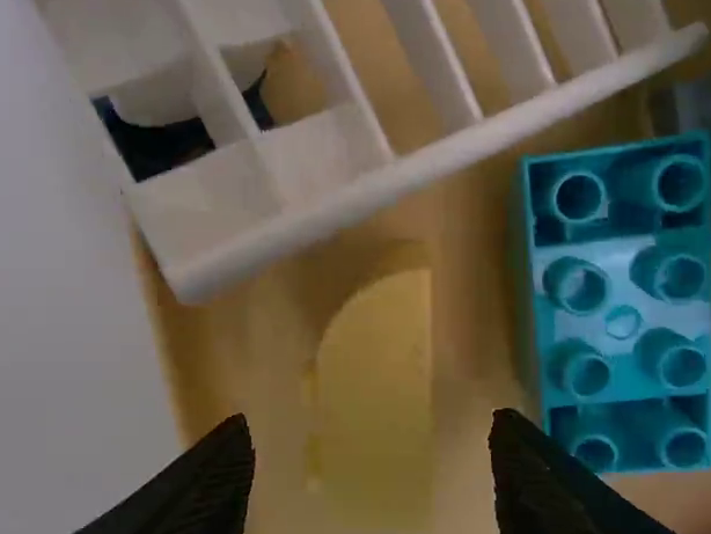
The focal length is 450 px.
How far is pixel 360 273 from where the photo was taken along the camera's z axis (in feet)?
0.359

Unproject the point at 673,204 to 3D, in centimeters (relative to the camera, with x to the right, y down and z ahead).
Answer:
(5.7, -1.1, 7.9)

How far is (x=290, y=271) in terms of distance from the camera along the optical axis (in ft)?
0.367

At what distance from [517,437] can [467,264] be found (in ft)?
0.134

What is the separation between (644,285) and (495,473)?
4.9 cm

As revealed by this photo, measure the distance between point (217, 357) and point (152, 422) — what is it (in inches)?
1.21

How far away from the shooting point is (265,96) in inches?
4.11

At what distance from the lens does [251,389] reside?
11.9 centimetres

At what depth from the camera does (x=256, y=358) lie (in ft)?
0.385

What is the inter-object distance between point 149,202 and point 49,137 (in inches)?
3.27

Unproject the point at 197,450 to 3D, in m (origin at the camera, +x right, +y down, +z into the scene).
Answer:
(-0.026, 0.030, 0.075)

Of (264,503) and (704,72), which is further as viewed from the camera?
(264,503)

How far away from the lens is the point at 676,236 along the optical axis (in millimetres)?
80

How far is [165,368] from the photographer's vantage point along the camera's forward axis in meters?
0.113

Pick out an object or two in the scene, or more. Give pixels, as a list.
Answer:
- yellow block [380,368]

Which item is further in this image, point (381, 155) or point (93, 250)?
point (93, 250)

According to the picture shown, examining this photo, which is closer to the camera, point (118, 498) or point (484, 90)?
point (484, 90)

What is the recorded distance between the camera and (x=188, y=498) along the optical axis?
2.53 inches
